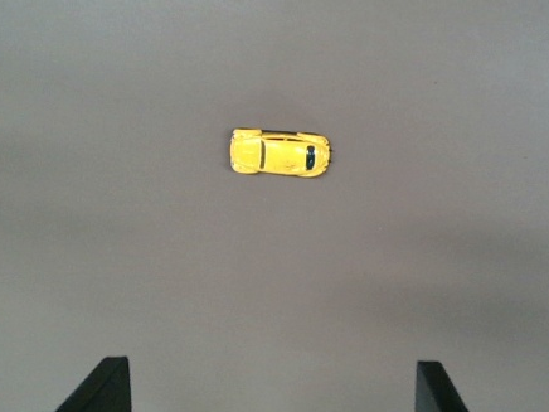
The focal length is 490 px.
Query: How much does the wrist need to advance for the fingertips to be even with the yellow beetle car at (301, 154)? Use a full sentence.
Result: The forward distance from the fingertips along the tool axis to the yellow beetle car at (301, 154) is 0.346 metres.
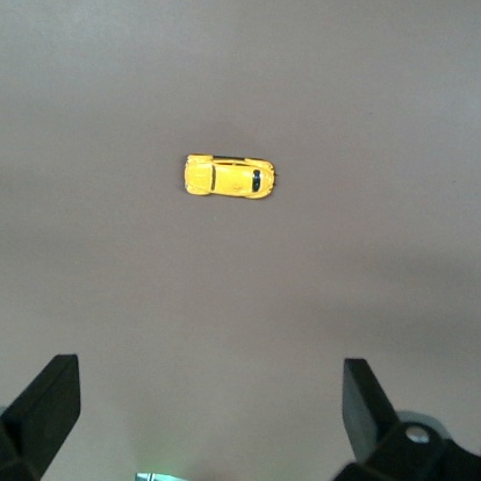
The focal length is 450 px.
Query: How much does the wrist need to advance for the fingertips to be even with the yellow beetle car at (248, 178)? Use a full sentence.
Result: The forward distance from the fingertips along the tool axis to the yellow beetle car at (248, 178) is 0.358 metres.
